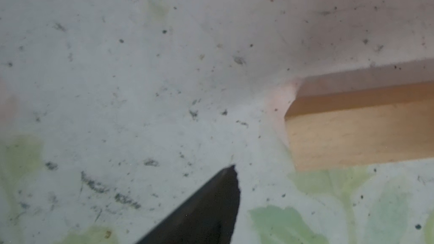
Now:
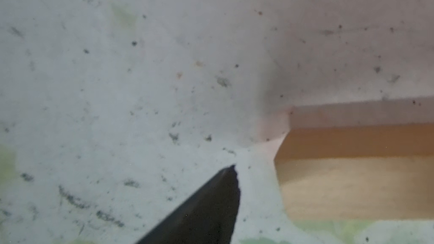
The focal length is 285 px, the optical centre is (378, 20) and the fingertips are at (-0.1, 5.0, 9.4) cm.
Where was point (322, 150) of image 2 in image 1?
[323, 107]
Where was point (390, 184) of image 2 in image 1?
[379, 130]
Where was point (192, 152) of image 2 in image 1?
[209, 127]
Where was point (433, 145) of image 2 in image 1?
[411, 96]
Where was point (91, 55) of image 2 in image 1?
[125, 44]
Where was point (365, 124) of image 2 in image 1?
[357, 89]
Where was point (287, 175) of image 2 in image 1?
[295, 129]
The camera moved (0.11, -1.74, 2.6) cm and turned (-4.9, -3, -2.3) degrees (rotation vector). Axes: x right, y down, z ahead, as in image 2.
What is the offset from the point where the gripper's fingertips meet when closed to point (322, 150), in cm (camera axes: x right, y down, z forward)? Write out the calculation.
In image 1: (323, 107)
Lens distortion: small
Corrected for the turn = (323, 107) rotated by (4.9, 3, 2.3) degrees = (337, 78)
Disparity in y = 78 - 150 = -72 px
Pixels from centre = 78 - 20 = 58 px
Depth = (focal length * move down - pixels from centre * move ahead) / disparity = (285 * (-1.74) - 58 * 2.6) / (-72) = (-495.9 - 150.8) / (-72) = -646.7 / (-72) = 9.0 cm
Right of the camera: about -1.8 cm
Down from the camera: about 3.8 cm
Offset = (right, down, depth) - fingertips = (-1.8, 3.8, 9.0) - (-0.1, 5.0, 9.4) = (-1.7, -1.2, -0.4) cm
Is that point where the fingertips would close? maybe
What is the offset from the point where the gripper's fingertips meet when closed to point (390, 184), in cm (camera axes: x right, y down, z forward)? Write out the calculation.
In image 1: (379, 130)
Lens distortion: small
Corrected for the turn = (379, 130) rotated by (4.9, 3, 2.3) degrees = (390, 103)
Disparity in y = 103 - 184 = -81 px
Pixels from centre = 103 - 20 = 83 px
Depth = (focal length * move down - pixels from centre * move ahead) / disparity = (285 * (-1.74) - 83 * 2.6) / (-81) = (-495.9 - 215.8) / (-81) = -711.7 / (-81) = 8.8 cm
Right of the camera: about 0.4 cm
Down from the camera: about 4.7 cm
Offset = (right, down, depth) - fingertips = (0.4, 4.7, 8.8) - (-0.1, 5.0, 9.4) = (0.5, -0.3, -0.6) cm
Is that point where the fingertips would close? yes
